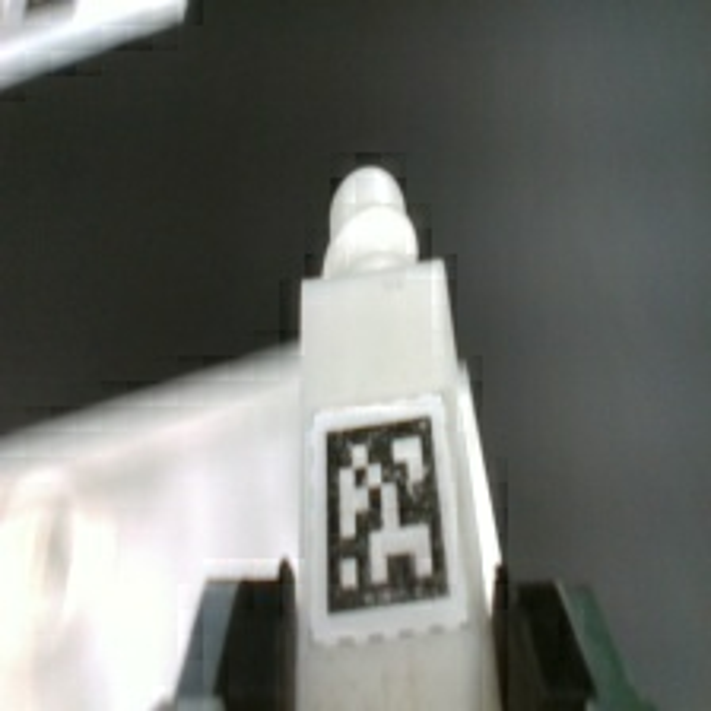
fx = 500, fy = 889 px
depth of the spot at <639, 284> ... 8.0 inches
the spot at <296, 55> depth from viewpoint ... 9.0 inches
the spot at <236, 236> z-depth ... 8.5 inches
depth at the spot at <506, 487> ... 7.6 inches
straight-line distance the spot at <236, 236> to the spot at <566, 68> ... 5.9 inches
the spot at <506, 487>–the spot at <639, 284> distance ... 2.9 inches
